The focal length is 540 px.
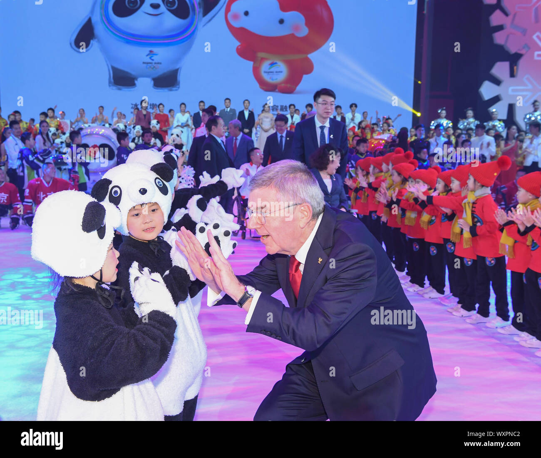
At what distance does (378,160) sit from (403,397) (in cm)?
559

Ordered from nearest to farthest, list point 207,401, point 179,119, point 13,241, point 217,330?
point 207,401
point 217,330
point 13,241
point 179,119

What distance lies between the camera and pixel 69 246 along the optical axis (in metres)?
1.76

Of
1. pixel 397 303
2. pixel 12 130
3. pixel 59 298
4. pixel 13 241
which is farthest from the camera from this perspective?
pixel 12 130

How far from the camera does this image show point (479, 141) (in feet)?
40.1

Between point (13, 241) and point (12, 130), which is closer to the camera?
point (13, 241)

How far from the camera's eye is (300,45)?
1542cm

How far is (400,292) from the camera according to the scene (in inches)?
88.5

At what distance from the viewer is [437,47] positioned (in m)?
15.9

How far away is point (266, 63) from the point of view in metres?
15.7

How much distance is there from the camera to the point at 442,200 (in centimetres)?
542

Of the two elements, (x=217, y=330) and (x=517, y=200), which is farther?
(x=517, y=200)

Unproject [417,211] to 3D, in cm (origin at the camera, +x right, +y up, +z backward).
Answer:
(165, 20, -607)

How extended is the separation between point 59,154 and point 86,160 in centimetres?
171

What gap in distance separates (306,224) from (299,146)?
3975 millimetres

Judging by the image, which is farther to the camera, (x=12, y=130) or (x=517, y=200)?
(x=12, y=130)

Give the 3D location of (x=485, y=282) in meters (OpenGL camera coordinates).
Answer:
(2.01, -0.50, -5.06)

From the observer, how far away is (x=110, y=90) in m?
16.0

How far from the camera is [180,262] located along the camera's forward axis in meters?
2.54

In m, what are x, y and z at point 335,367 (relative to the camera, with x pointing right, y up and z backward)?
(0.25, -0.54, -2.11)

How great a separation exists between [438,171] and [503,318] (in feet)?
6.56

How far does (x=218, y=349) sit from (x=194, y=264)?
222 cm

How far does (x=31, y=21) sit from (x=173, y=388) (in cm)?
1699
